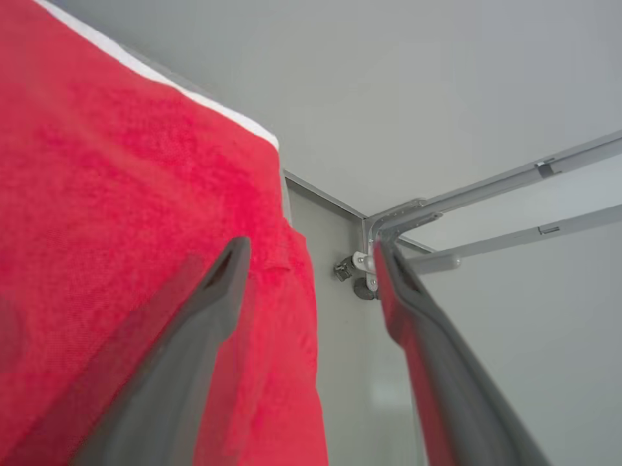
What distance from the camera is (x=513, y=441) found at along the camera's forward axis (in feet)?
0.168

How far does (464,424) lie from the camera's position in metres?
0.054

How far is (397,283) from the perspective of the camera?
0.282ft

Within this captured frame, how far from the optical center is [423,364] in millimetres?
66

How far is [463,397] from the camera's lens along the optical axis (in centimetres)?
5.8

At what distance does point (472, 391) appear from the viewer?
2.30 inches
